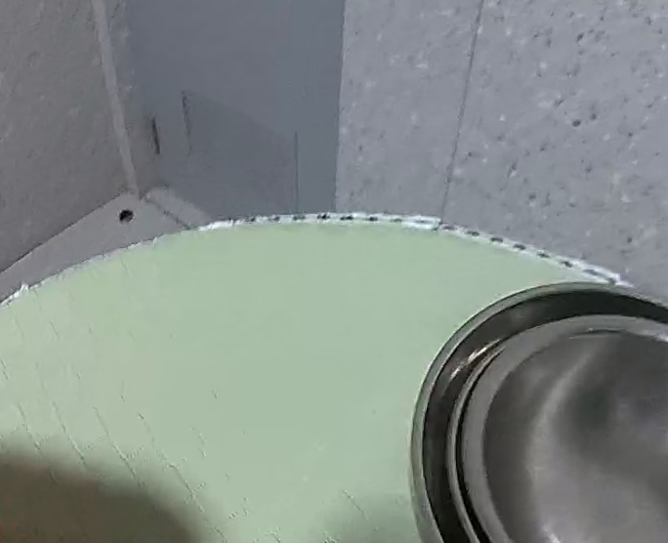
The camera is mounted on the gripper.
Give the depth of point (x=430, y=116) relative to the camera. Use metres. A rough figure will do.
0.69m
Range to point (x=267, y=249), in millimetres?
338mm
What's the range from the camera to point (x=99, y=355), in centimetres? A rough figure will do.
28cm
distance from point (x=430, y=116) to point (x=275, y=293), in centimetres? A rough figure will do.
45cm
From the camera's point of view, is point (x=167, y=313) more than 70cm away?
no
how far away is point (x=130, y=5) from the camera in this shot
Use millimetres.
1190mm
